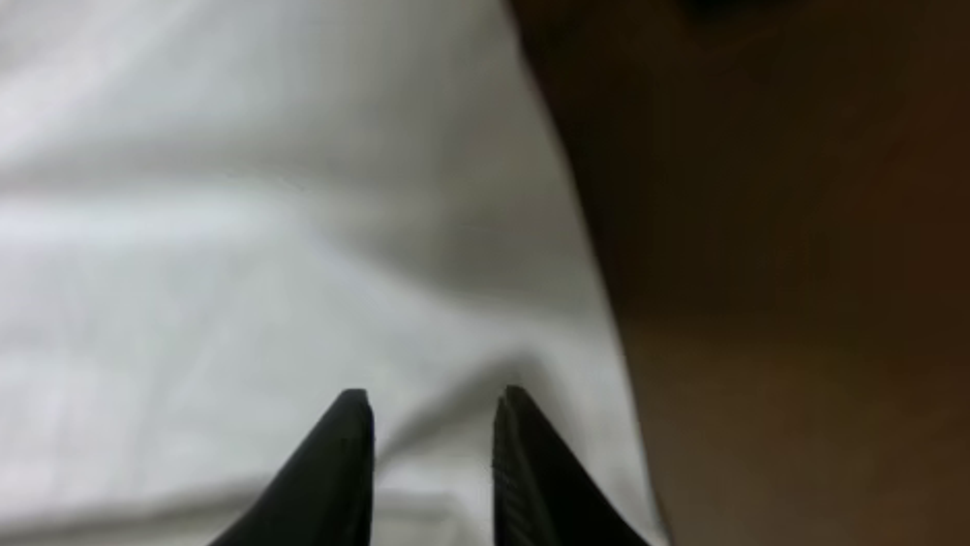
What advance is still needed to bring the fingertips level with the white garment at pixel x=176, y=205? Approx. 8.7 cm.
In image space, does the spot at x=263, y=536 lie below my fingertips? Yes.
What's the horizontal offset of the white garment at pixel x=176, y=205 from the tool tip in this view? Left 6.8 cm.
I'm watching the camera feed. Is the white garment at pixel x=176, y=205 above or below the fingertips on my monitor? Above.
